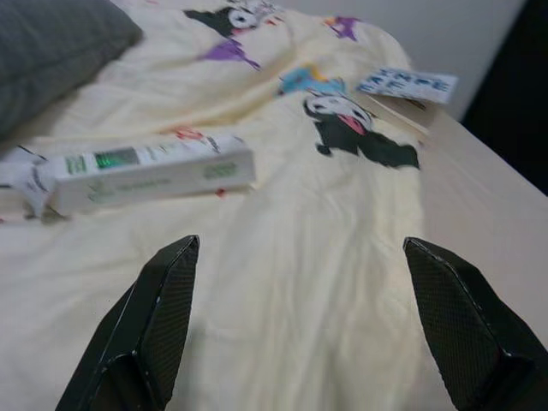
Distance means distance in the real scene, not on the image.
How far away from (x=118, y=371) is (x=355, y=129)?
1.287 ft

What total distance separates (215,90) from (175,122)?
0.08 metres

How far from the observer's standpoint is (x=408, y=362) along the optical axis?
8.90 inches

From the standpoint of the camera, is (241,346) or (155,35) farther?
(155,35)

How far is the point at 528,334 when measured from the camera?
0.226 feet

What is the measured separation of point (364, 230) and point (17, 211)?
0.24 meters

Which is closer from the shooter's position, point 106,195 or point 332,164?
point 106,195

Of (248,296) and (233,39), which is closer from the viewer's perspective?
(248,296)

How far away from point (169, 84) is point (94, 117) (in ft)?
0.32

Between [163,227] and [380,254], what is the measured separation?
6.35 inches

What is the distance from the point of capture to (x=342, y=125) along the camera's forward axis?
403 millimetres

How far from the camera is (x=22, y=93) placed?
0.25 m

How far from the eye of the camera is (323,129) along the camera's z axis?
382 millimetres

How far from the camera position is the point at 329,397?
0.618ft

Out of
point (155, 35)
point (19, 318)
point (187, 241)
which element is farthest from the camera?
point (155, 35)

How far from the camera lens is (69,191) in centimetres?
20.7

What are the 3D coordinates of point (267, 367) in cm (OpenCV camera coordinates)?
(-0.3, 8.6, 17.9)

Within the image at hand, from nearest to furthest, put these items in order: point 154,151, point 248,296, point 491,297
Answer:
point 491,297 → point 248,296 → point 154,151

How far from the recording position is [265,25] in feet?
2.06

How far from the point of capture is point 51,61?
277mm

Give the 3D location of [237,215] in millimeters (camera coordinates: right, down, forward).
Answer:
(-25, 10, 240)

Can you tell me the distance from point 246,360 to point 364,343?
80 mm

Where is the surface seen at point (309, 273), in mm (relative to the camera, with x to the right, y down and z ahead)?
(23, 47, 222)
